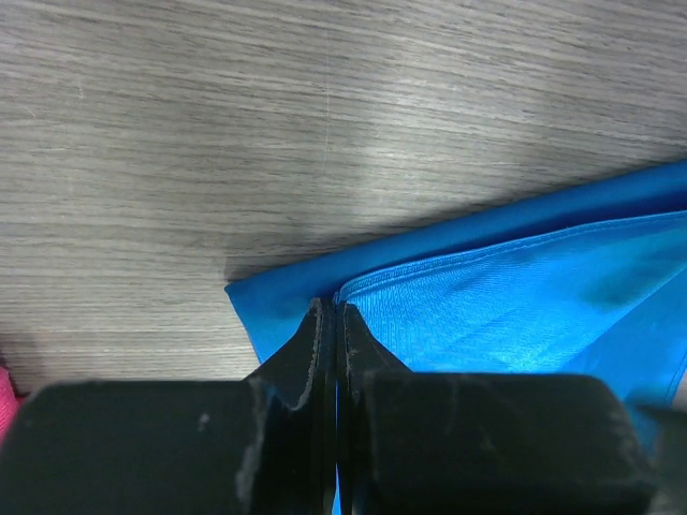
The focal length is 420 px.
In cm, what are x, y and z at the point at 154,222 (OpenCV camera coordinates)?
(-6.2, -1.2, 13.7)

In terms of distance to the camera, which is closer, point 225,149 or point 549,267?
point 225,149

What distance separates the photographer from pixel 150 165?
0.127 meters

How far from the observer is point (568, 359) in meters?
0.222

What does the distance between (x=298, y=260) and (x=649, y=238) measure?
15.0 cm

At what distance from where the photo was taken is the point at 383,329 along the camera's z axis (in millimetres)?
180

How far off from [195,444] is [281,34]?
0.113 metres

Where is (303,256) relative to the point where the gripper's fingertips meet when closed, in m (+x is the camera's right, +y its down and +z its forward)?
(-0.012, -0.019, 0.008)

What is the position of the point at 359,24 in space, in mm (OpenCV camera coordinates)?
(4, -66, 118)

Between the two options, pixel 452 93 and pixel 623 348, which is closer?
pixel 452 93

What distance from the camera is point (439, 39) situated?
125 millimetres

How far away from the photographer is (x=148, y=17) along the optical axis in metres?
0.106

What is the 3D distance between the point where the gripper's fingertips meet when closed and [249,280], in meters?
0.034

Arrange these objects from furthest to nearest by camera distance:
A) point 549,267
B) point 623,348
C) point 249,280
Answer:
point 623,348, point 549,267, point 249,280

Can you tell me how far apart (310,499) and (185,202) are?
98 millimetres

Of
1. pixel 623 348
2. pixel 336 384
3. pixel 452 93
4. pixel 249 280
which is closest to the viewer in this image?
pixel 336 384

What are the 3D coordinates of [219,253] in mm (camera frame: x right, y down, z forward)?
(-44, -2, 149)

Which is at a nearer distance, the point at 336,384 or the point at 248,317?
the point at 336,384

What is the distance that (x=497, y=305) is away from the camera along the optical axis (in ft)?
0.612

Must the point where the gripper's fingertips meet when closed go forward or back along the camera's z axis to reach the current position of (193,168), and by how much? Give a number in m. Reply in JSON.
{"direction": "back", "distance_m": 0.019}

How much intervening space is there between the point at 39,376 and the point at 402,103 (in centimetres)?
16.7

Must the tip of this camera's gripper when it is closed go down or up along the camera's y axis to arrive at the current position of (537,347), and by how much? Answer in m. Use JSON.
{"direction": "down", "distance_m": 0.026}

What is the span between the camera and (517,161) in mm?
154

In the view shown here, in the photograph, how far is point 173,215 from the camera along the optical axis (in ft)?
0.448

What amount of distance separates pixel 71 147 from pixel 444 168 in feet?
0.385

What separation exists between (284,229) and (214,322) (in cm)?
4.9

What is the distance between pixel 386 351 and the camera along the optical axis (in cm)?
9.7
